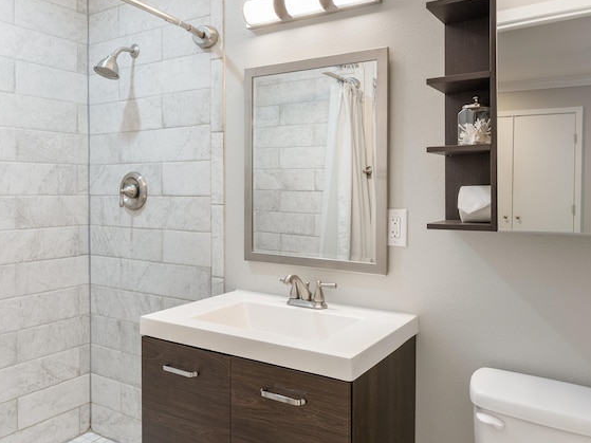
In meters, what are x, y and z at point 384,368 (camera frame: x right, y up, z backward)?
(0.27, -0.44, -1.45)

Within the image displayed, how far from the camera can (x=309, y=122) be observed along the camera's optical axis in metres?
1.90

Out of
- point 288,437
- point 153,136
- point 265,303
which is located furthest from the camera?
point 153,136

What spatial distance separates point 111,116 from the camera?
2579 millimetres

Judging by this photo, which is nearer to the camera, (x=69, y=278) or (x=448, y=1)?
(x=448, y=1)

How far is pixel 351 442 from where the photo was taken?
4.19 ft

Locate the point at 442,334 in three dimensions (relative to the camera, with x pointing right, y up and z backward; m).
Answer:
(0.50, -0.38, -1.64)

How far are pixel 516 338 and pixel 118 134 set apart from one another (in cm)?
207

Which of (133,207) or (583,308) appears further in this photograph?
(133,207)

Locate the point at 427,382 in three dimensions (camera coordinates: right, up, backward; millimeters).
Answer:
(455, -553, -1671)

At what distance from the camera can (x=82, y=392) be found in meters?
2.71

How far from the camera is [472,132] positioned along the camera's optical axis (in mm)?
1460

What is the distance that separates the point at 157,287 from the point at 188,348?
2.98ft

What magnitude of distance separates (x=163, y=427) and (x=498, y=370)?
3.66 feet

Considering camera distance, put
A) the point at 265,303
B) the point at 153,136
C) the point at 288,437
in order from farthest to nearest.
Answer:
the point at 153,136
the point at 265,303
the point at 288,437

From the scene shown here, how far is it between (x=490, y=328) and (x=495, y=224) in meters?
0.37

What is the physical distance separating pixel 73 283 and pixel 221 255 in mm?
1000

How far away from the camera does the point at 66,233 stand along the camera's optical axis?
2617mm

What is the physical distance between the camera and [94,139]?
267cm

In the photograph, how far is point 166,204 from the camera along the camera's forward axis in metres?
2.38

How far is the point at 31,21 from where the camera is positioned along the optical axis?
8.04 ft

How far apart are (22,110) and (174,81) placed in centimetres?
77
